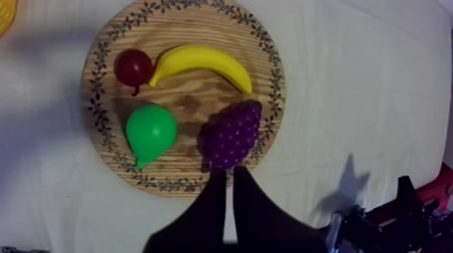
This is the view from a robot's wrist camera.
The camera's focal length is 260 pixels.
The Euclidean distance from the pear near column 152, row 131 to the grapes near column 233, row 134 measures 5 inches.
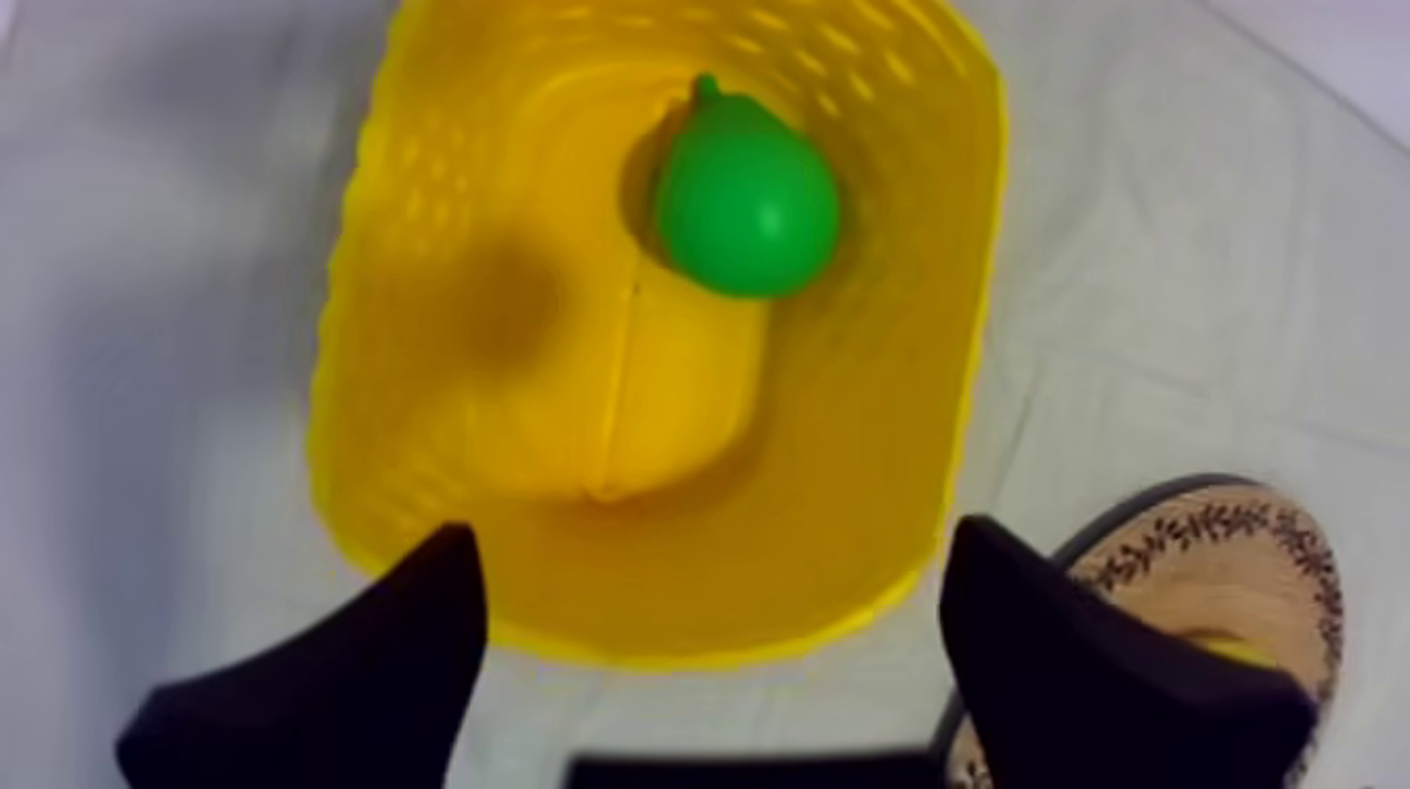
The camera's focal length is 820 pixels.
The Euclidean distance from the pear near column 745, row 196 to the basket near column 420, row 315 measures 5 inches.
